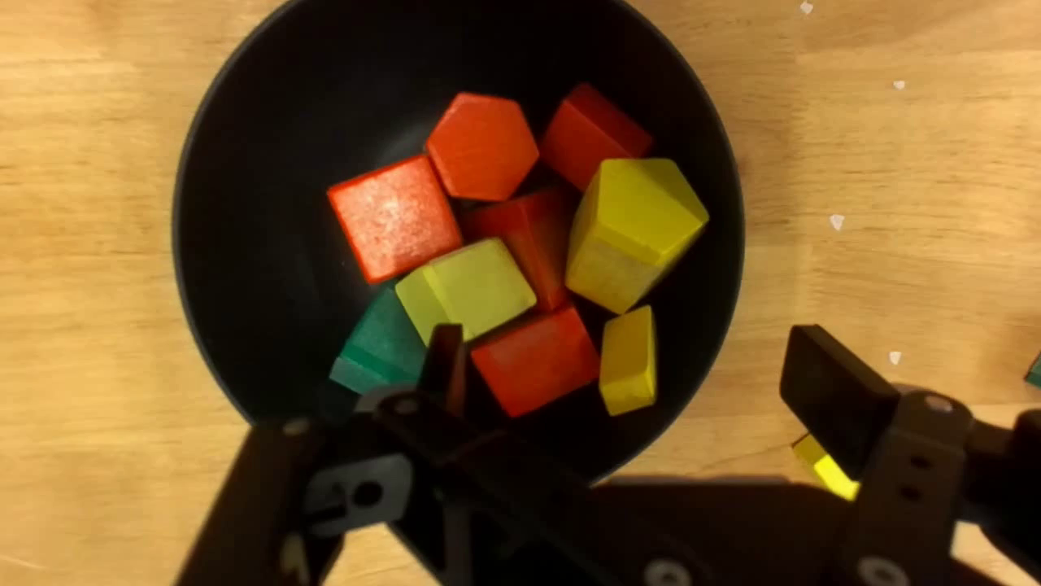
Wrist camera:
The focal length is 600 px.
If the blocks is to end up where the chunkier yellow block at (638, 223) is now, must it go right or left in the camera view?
Right.
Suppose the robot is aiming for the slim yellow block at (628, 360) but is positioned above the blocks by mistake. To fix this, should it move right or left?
Right.
